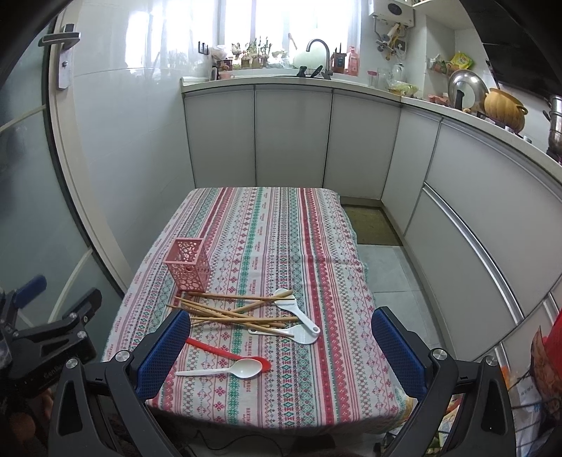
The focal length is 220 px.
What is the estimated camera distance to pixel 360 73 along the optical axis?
1171mm

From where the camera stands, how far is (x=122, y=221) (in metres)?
0.625

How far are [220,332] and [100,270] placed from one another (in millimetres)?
368

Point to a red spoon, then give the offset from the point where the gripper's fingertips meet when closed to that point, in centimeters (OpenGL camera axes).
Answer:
(225, 352), offset (-10.8, -15.9, -23.2)

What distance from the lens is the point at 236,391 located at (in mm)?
309

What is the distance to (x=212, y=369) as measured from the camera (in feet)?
1.067

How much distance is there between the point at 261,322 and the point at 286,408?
6.95 inches

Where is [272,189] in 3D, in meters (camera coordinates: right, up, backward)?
(-0.040, 0.230, -0.839)

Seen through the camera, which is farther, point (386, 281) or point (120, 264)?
point (386, 281)

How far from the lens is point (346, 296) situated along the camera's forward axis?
469mm

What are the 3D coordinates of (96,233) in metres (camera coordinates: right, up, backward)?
(-0.455, 0.035, -0.385)

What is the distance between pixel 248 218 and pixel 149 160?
0.541 metres

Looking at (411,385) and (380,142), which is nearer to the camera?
(411,385)

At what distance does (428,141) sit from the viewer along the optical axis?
72.6cm

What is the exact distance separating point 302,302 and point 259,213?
0.361 m

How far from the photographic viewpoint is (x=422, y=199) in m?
0.840

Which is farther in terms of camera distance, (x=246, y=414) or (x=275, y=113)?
(x=275, y=113)

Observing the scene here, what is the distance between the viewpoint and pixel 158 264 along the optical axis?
20.30 inches

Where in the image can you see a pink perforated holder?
(187, 264)

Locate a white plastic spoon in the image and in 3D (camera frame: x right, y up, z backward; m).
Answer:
[231, 369], at (-0.090, -0.216, -0.334)
